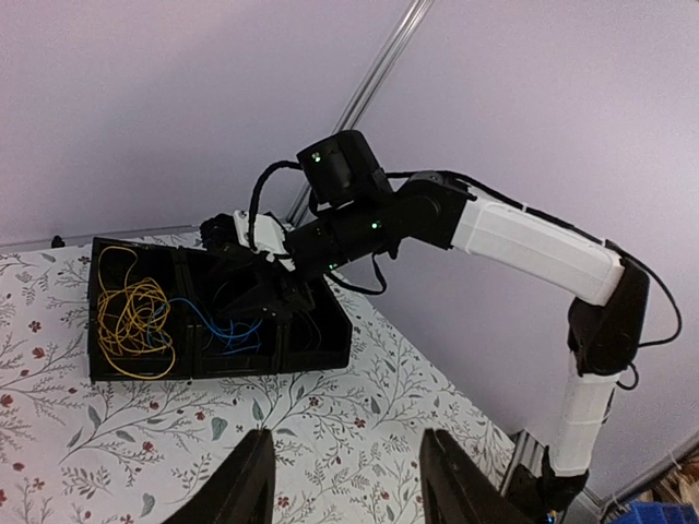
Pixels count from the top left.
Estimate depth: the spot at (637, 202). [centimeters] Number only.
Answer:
51.7
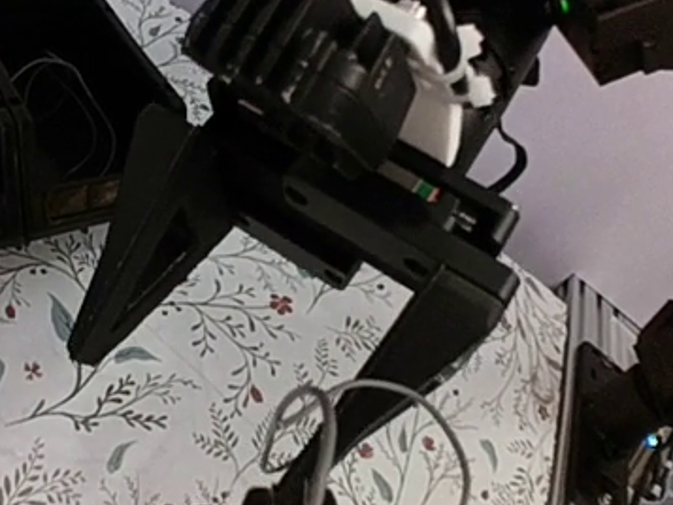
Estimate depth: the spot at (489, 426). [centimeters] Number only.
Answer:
47.8
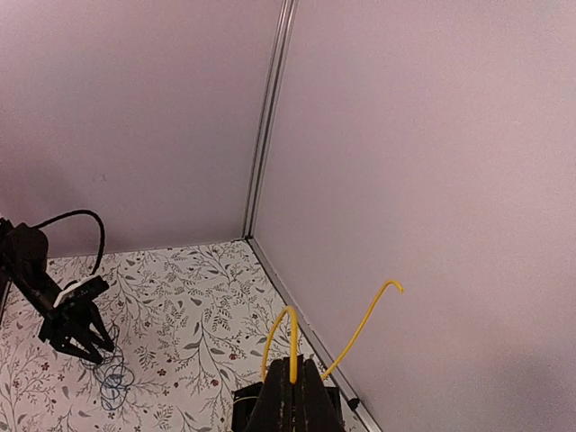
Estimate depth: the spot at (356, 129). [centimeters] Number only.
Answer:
52.3
